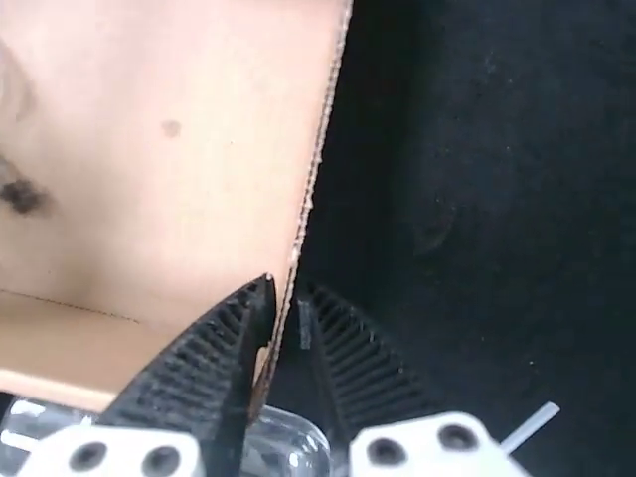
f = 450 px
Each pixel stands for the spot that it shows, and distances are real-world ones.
d(pixel (286, 435), pixel (153, 116))	11 cm.
camera depth of pixel (153, 116)	15 cm.
depth to pixel (286, 435)	14 cm.
depth to pixel (177, 86)	15 cm.
